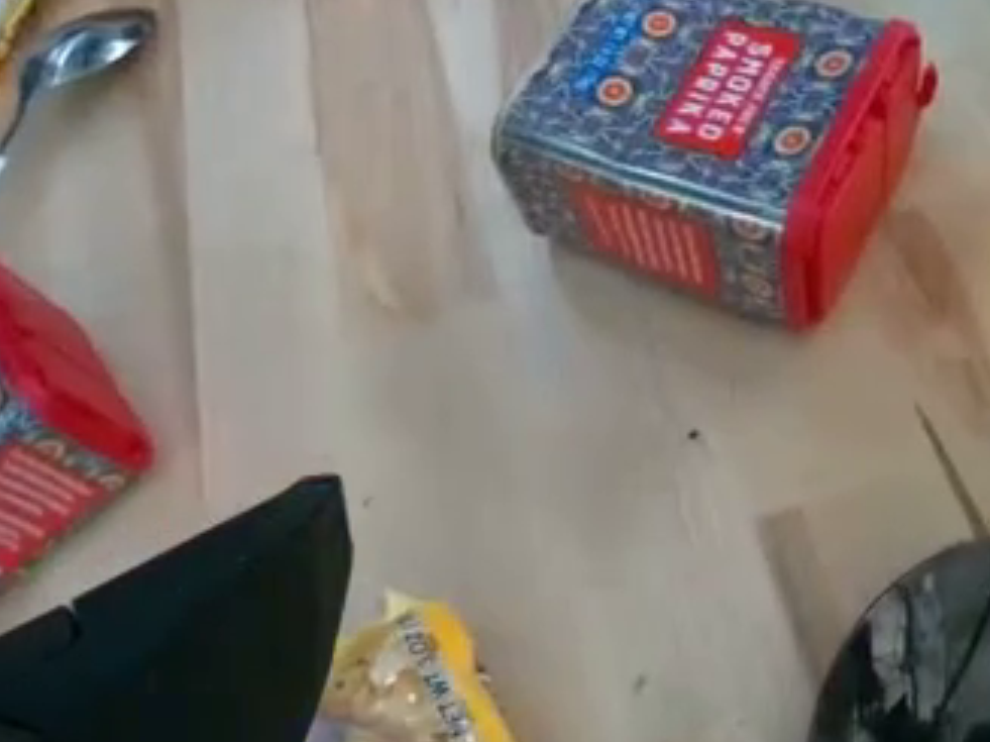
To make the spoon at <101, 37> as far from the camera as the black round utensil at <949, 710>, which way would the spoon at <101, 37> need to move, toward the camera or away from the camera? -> Toward the camera.
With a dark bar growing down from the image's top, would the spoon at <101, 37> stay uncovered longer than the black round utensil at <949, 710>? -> No.
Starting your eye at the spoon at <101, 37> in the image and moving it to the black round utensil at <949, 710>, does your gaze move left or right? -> Right.
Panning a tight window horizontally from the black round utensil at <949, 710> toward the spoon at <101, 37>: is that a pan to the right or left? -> Left.
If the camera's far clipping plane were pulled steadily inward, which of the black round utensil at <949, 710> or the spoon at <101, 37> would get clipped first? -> The spoon.
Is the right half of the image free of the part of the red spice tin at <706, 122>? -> No.
